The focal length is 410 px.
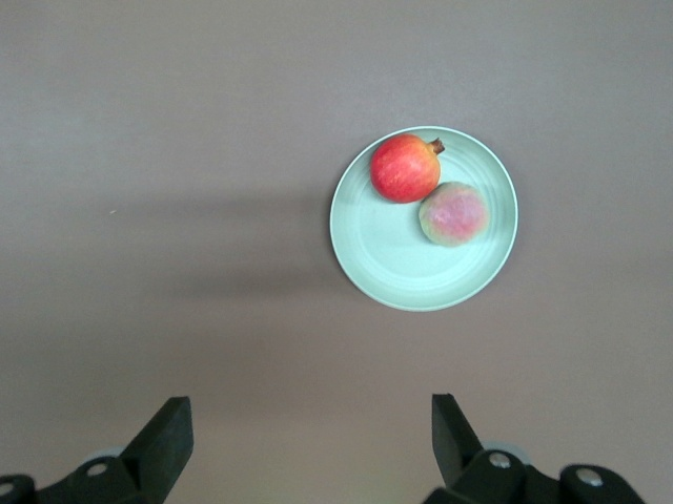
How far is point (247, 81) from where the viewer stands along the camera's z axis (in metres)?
0.483

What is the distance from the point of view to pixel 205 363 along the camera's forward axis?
57.2cm

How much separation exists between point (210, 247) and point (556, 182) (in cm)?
44.3

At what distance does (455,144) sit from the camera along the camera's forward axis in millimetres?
480

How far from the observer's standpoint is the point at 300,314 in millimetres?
548

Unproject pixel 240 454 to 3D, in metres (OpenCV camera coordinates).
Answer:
(-0.147, 0.300, 0.603)

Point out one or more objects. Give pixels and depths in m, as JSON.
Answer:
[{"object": "green plate", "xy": [401, 263], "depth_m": 0.518}]

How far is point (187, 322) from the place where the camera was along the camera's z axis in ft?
1.833

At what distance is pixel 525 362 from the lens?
550 millimetres

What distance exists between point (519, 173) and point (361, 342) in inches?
11.69

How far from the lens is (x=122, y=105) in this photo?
0.496 metres

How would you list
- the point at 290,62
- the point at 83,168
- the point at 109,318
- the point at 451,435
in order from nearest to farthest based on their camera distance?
1. the point at 451,435
2. the point at 290,62
3. the point at 83,168
4. the point at 109,318

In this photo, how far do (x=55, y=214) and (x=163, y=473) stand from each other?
53.3cm

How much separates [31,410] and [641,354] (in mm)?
874

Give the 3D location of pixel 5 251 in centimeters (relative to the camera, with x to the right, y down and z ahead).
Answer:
(-45.3, -0.3, 54.7)

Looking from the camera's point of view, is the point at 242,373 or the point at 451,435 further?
the point at 242,373

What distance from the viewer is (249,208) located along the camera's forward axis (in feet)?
1.701

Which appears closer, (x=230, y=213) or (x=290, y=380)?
(x=230, y=213)
